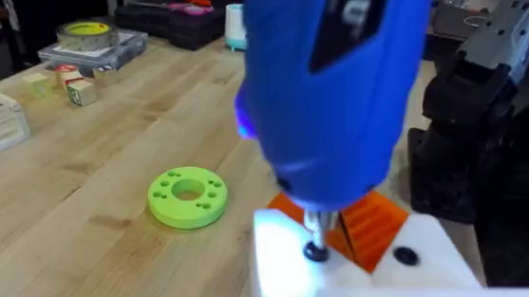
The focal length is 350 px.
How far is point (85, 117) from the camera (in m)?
0.536
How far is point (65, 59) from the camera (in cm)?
64.3
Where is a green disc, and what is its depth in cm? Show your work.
Position in the image: (187, 192)
Endpoints: (148, 197), (226, 197)
Size in the image = 226 - 148 = 78 px
Real size: about 8.5 cm
Depth = focal length * real size / size in the image = 350 * 8.5 / 78 = 38.1 cm
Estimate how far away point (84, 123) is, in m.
0.522
